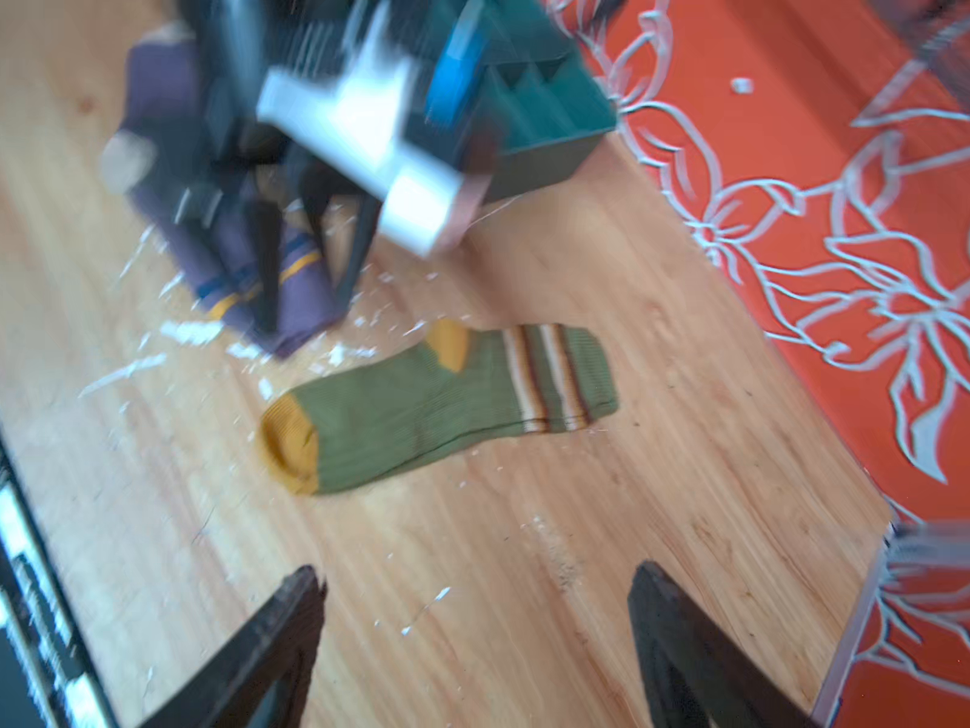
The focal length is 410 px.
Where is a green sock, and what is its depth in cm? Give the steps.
Pixel: (468, 387)
Endpoints: (259, 440), (602, 350)
Size in the image = √((602 − 259)² + (440 − 350)²) = 355 px
True size ≈ 32.0 cm
Distance from the camera = focal length × true size / size in the image = 410 × 32.0 / 355 = 37.0 cm
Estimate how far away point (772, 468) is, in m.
0.465
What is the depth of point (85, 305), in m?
0.285
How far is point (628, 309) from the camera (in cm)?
47.4
